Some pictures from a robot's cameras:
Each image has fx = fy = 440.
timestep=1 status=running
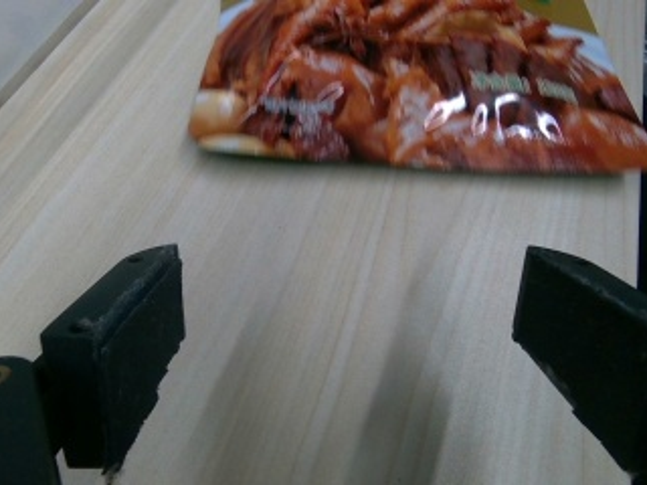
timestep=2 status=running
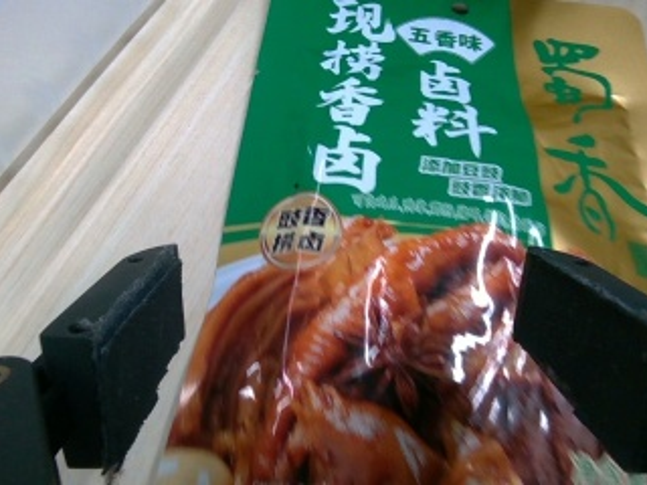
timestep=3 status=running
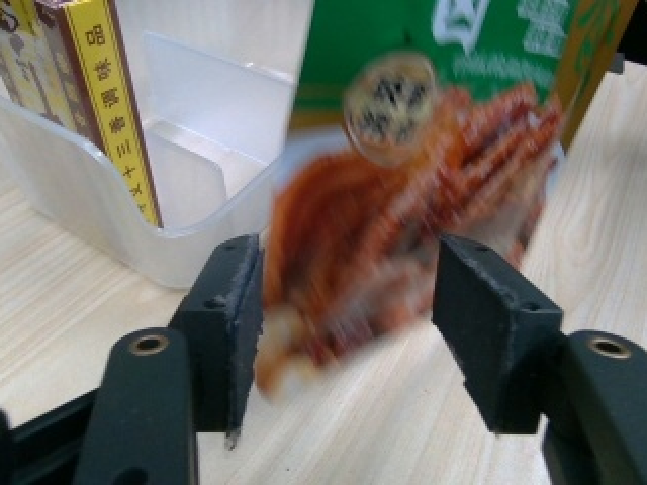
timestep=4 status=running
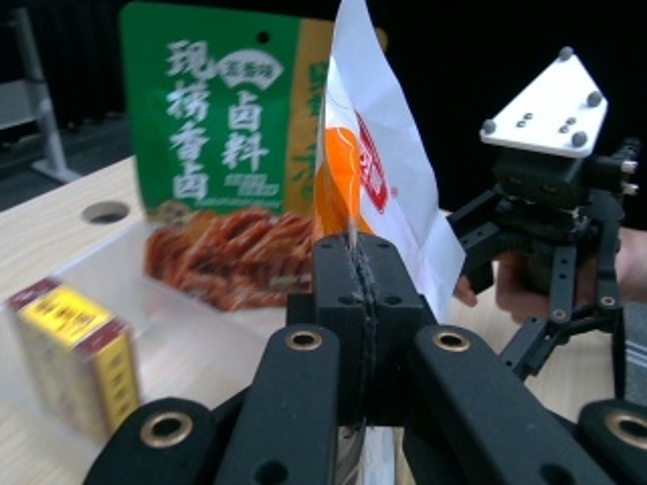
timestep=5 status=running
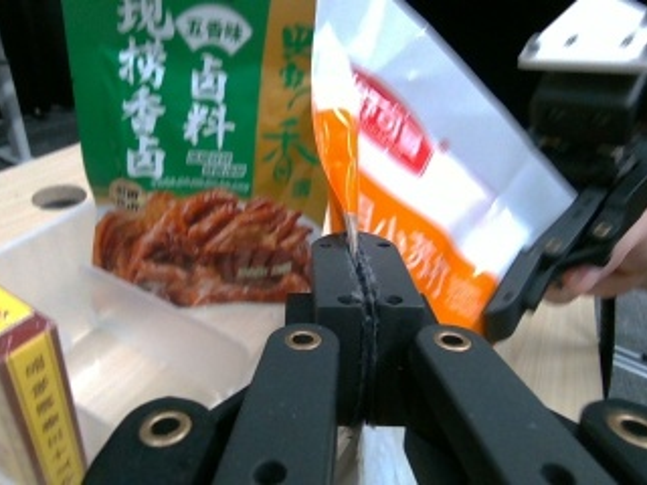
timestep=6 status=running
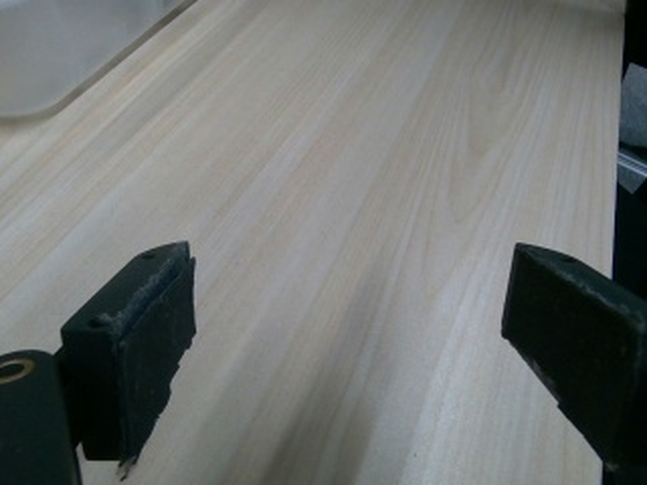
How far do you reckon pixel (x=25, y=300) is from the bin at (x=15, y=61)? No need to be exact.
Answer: 8 centimetres
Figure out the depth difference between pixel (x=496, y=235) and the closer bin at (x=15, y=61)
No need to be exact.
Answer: I'd say 5 centimetres.
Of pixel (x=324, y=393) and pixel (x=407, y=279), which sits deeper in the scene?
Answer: That's pixel (x=407, y=279).
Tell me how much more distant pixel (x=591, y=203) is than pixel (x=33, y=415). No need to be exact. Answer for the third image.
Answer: Looks like 12 centimetres.
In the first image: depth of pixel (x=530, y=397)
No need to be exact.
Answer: 12 centimetres, roughly.
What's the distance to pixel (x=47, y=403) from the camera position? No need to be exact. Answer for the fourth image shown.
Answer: Estimated at 23 centimetres.
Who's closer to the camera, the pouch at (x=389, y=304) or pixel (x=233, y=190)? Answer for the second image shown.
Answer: The pouch at (x=389, y=304).
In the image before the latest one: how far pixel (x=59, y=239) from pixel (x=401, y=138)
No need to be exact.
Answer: Around 21 centimetres.
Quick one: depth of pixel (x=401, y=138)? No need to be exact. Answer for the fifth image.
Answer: It's 16 centimetres away.
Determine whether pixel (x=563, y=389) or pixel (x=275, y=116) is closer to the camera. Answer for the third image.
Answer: Pixel (x=563, y=389), it seems.
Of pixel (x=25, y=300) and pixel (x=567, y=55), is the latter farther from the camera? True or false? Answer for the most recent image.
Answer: true
